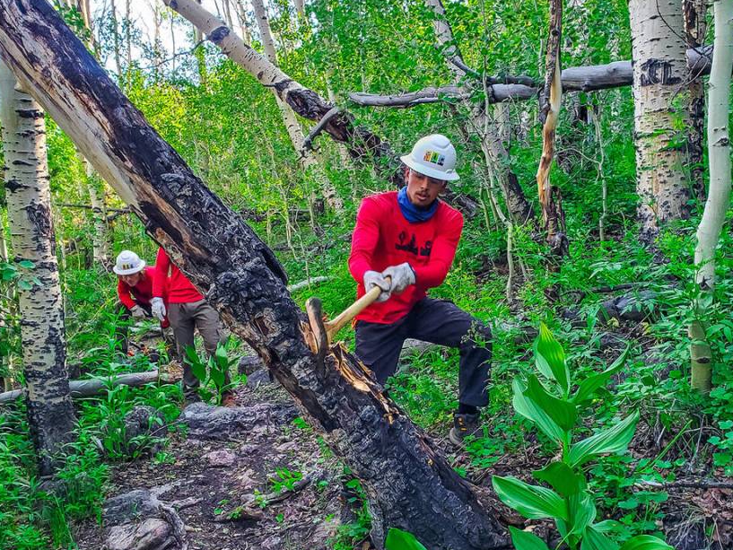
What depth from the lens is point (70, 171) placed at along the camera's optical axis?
12.1m

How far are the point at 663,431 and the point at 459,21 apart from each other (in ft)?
13.4

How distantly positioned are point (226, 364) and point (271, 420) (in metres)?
0.91

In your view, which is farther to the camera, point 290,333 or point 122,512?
point 122,512

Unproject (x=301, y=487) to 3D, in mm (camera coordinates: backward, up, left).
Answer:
(-3586, -1406, 433)

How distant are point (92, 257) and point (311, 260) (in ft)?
24.3

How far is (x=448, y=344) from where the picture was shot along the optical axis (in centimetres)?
361

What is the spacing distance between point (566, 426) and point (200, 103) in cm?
1179

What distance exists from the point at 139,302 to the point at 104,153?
460 cm

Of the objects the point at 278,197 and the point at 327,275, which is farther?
the point at 278,197

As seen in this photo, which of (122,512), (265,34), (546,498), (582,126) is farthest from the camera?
(265,34)

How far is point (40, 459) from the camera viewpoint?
405 cm

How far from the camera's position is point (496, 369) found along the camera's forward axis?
3.27 m

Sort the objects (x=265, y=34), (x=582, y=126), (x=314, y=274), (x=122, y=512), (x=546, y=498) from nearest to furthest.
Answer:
(x=546, y=498) → (x=122, y=512) → (x=582, y=126) → (x=314, y=274) → (x=265, y=34)

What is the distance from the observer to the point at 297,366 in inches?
88.4

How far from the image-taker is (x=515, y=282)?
16.7ft

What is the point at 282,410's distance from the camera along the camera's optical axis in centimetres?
507

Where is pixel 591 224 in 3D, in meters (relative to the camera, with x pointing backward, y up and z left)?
(-5.39, 0.49, -2.20)

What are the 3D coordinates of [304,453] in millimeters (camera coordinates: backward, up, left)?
(-4159, -1366, 473)

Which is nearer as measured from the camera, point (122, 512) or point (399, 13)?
point (122, 512)

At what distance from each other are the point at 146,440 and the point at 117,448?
0.22 meters

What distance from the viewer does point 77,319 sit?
673cm

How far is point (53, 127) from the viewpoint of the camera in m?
11.3
